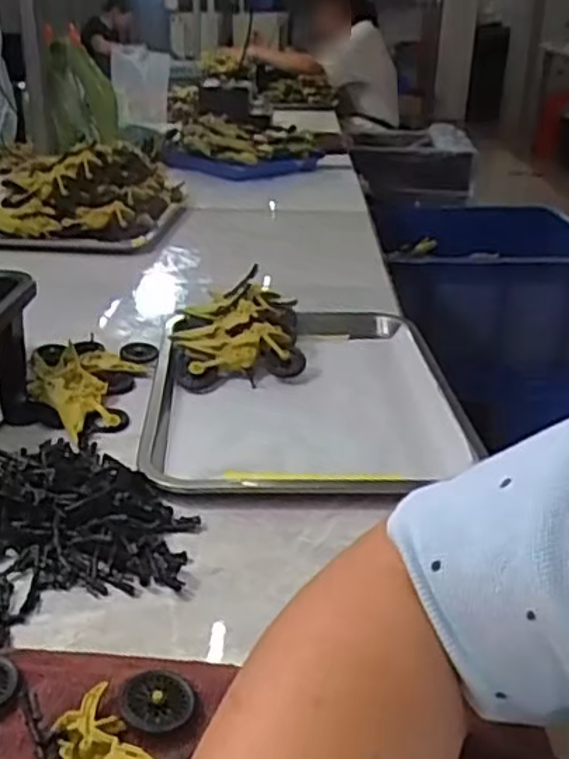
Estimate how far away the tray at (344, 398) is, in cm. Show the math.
Edge pixels: (138, 447), (483, 447)
True size ~ 31.4 cm
Size in pixels = 483 - 138 = 345 px
Focal length ~ 800 px
Depth = focal length * true size / size in pixels = 800 * 31.4 / 345 = 72.8 cm
